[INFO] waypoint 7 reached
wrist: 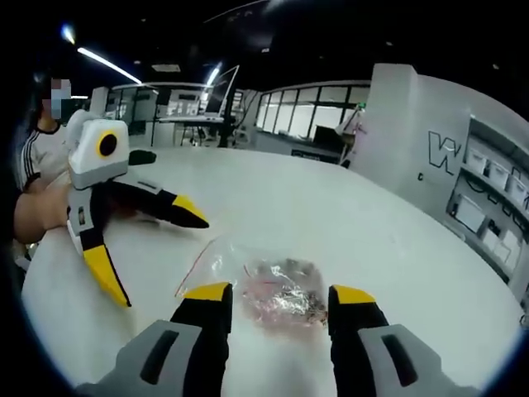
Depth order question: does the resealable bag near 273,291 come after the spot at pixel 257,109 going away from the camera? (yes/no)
no
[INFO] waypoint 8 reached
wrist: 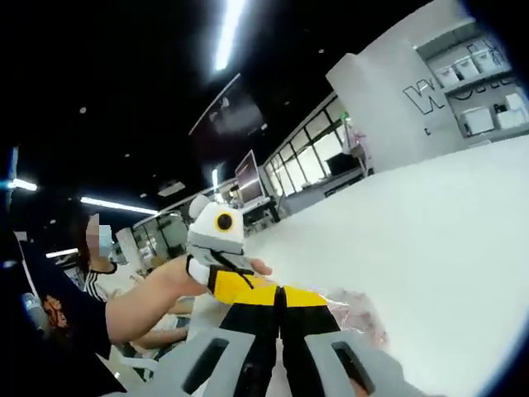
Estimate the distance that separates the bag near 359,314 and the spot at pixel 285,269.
around 19.9 centimetres
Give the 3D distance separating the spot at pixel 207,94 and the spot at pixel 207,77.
around 37.3 centimetres
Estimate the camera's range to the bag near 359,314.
around 13.4 centimetres
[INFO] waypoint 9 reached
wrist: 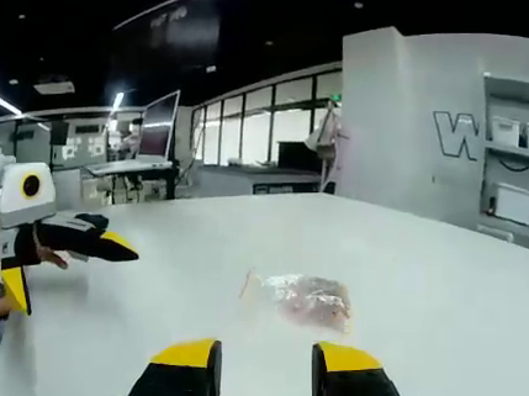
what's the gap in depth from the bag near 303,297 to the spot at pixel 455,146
around 182.1 centimetres
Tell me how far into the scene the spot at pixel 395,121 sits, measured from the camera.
around 248.4 centimetres
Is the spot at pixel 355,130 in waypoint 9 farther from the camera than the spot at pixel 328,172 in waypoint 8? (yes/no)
no
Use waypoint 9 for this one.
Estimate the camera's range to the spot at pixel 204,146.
around 556.3 centimetres
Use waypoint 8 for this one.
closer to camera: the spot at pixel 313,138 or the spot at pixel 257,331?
the spot at pixel 257,331
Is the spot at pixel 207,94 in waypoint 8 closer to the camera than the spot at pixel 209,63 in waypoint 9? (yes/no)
no
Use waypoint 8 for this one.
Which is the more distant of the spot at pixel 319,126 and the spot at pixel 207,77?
the spot at pixel 319,126
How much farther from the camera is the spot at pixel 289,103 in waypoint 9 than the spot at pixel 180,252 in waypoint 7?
410.6 centimetres
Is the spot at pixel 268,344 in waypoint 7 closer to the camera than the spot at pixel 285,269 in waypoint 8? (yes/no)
yes
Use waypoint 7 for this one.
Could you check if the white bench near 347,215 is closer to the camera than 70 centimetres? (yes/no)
yes
